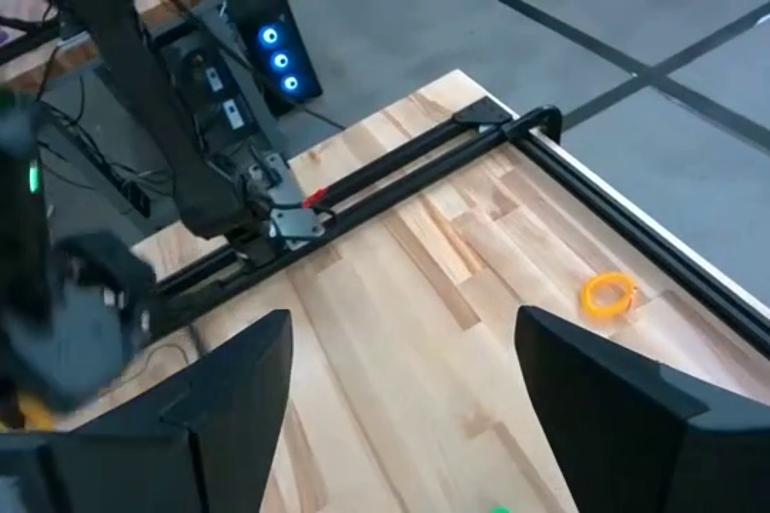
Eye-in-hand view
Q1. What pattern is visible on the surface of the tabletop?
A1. The tabletop shows a pattern of joined strips in lighter and darker shades with visible grain.

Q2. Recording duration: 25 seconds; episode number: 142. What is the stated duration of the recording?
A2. The stated duration of the recording is 25 seconds.

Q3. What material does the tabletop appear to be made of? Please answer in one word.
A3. Wood

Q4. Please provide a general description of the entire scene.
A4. The photo looks down on a work table with black rails along its edges and a small orange ring-shaped item resting on it. Two dark gripper fingers extend into the foreground, and other robotic equipment appears on the left. A grey floor with dark lines is visible beyond the table.

Q5. i need the depth for the orange spring keychain @ (x=609, y=297)
Report lengths in inches.
A5. 18.5 inches

